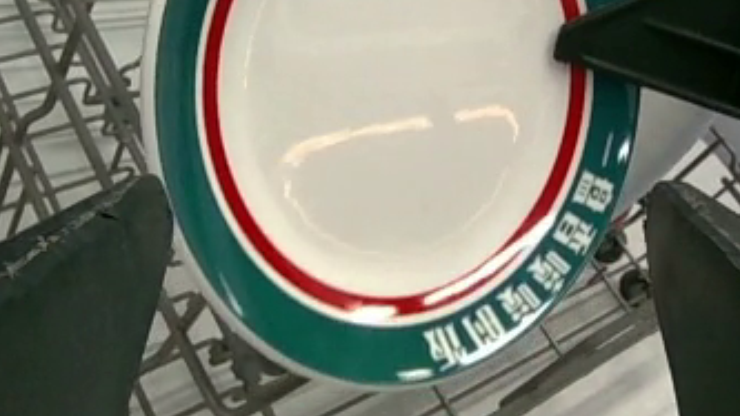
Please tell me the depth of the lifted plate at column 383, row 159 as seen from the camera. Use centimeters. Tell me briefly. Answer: Its depth is about 30.5cm.
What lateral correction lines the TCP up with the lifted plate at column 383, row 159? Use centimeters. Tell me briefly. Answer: Just about 1.3cm left.
